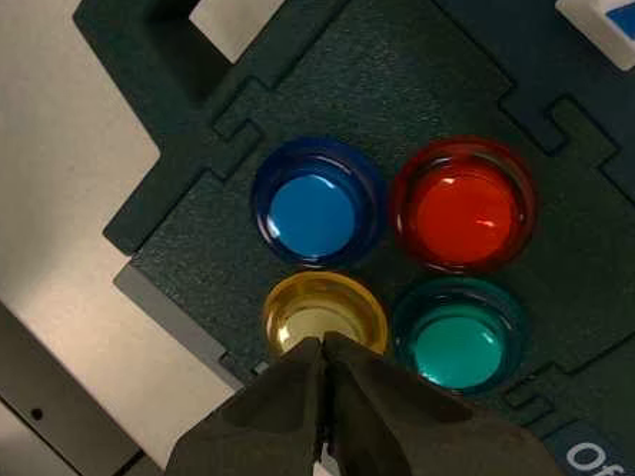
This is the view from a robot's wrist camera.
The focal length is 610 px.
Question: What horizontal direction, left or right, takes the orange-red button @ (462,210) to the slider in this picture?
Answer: right

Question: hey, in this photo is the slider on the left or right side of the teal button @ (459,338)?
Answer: right

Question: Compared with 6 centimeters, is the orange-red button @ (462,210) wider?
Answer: no

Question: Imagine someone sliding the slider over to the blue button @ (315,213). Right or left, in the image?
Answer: left

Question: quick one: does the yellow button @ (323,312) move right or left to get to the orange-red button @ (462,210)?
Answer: right

